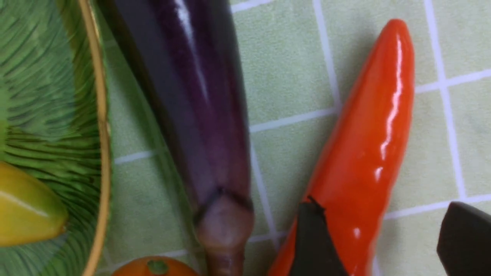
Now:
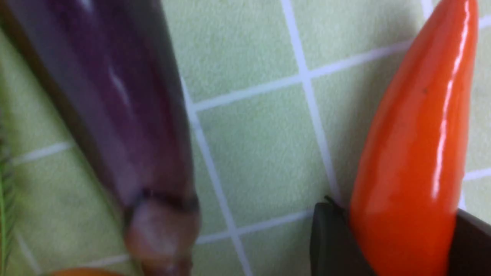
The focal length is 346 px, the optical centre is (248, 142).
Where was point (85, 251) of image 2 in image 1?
[149, 245]
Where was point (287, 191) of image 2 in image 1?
hidden
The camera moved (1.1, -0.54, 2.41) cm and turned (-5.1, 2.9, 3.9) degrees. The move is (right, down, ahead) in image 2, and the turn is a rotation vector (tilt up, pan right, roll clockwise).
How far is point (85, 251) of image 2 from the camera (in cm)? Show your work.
Match in image 1: (149, 245)
Lens distortion: small
With the camera's turn undone = (149, 245) rotated by (5.1, -2.9, -3.9) degrees = (138, 221)
Shift in x = 138 - 85 = 53 px
Pixels from centre = 138 - 248 = -110 px
Depth = (focal length × move right - pixels from centre × move ahead) / shift = (346 × 1.1 - (-110) × 2.41) / 53 = (380.6 - (-265.1)) / 53 = 645.7 / 53 = 12.2 cm
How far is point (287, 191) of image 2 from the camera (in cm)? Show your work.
Match in image 1: hidden, so can't triangulate
Depth ≈ 11.6 cm
